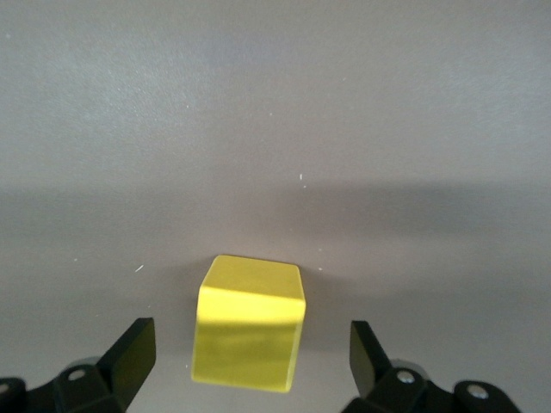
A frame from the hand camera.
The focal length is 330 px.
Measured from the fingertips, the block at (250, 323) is 1 cm away.
